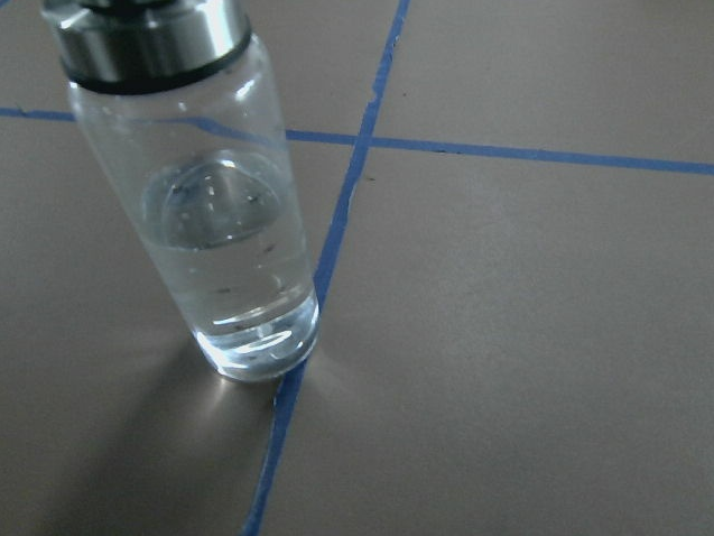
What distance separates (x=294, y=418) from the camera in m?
0.252

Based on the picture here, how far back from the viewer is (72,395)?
10.37 inches

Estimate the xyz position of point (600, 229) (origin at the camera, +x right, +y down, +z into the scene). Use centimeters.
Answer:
(14.6, -2.3, 31.1)

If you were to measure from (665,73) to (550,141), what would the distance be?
0.130 m

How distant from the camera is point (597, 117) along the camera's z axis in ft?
1.213

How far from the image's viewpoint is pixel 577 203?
1.061ft

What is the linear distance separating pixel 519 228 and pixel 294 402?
0.168 m

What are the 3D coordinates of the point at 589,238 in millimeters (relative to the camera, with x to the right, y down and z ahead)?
(138, -18, 307)

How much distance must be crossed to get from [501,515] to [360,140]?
0.814 feet

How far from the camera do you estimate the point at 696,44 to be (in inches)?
16.54

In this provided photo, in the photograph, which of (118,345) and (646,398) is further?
(118,345)

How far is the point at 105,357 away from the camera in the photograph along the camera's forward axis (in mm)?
275

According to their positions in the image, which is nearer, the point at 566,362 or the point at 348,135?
the point at 566,362

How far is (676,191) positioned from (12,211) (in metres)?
0.427

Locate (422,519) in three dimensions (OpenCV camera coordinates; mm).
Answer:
(28, 109, 225)

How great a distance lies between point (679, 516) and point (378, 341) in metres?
0.154

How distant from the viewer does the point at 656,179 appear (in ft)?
1.093

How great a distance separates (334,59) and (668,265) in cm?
28.6

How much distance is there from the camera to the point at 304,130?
37.2 cm

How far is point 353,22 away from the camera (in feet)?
1.473

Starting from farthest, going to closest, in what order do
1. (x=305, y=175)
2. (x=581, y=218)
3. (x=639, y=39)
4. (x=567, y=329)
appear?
1. (x=639, y=39)
2. (x=305, y=175)
3. (x=581, y=218)
4. (x=567, y=329)

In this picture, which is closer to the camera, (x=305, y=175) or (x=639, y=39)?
(x=305, y=175)

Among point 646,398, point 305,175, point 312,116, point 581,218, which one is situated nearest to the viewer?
point 646,398
